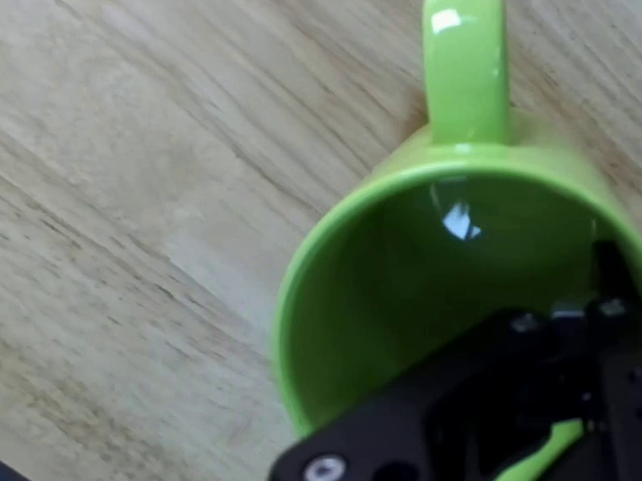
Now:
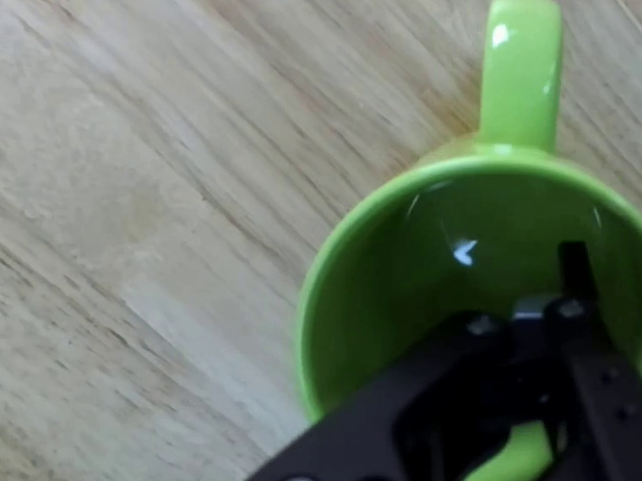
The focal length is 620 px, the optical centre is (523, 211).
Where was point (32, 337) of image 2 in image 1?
[85, 296]
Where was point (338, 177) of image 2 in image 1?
[362, 129]
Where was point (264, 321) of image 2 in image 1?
hidden
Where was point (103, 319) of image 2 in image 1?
[150, 276]
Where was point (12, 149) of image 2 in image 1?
[52, 119]
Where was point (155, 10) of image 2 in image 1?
out of view
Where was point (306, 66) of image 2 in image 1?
[326, 23]
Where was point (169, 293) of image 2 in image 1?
[210, 248]
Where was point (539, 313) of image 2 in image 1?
on the gripper
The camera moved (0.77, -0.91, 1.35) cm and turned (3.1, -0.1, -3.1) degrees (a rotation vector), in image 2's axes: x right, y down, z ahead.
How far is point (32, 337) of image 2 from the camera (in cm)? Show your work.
In image 1: (85, 296)
Lens distortion: small
With the camera's turn undone = (85, 296) rotated by (-3.1, 0.1, 3.1) degrees = (78, 306)
Parallax in x = 78 − 32 = 46 px
Pixels from centre = 78 − 523 = -445 px
Depth = (focal length × move right − pixels from centre × move ahead) / parallax = (620 × 0.77 − (-445) × 1.35) / 46 = (477.4 − (-600.75)) / 46 = 1078.15 / 46 = 23.4 cm
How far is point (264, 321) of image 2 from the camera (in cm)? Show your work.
In image 1: hidden, so can't triangulate
Estimated depth ≈ 22.9 cm
